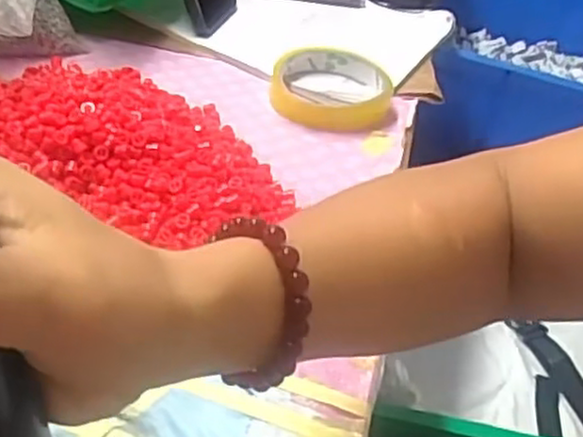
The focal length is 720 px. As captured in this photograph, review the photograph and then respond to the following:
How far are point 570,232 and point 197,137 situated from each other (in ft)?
0.879

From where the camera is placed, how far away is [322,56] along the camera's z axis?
0.607 m

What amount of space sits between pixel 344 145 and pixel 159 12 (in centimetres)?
28.1

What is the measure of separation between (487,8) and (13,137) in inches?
46.79

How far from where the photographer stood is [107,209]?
0.429 metres

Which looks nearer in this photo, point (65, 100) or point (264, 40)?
point (65, 100)

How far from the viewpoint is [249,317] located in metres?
0.225

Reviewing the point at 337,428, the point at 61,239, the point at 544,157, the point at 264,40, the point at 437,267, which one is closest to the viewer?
the point at 61,239

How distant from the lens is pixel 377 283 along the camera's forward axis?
0.876 feet

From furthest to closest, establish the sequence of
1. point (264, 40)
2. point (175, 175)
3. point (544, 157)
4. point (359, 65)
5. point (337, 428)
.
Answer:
point (264, 40), point (359, 65), point (175, 175), point (337, 428), point (544, 157)

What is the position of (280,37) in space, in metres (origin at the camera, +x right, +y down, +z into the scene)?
(-0.012, -0.193, 0.760)

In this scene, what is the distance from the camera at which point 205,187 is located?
0.448 metres

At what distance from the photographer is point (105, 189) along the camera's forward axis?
0.438m

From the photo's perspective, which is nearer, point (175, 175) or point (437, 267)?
point (437, 267)

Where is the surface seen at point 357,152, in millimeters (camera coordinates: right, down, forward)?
(48, -50, 549)

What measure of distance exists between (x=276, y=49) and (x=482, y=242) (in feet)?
1.730

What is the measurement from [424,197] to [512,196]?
0.036 metres

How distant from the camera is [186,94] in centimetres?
56.7

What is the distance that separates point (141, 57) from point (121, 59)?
18 mm

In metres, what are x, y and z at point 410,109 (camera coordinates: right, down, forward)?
(0.094, -0.089, 0.596)

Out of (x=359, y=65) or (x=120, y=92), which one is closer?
(x=120, y=92)

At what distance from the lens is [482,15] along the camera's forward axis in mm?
1427

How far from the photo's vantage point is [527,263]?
12.16 inches
